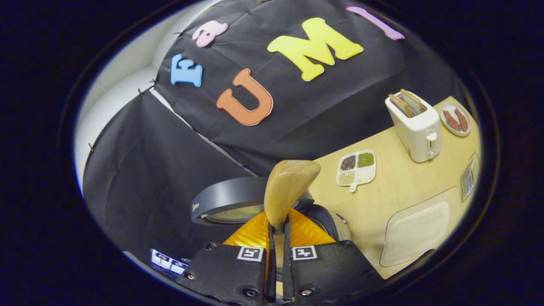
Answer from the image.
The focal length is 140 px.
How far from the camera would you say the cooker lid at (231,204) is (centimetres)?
14.4 cm
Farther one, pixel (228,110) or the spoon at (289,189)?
pixel (228,110)
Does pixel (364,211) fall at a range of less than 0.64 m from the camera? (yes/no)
yes
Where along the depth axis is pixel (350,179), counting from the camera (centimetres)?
44.6 cm
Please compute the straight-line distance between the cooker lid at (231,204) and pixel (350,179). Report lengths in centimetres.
45.2 cm
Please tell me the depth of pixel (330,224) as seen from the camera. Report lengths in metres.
0.225 m
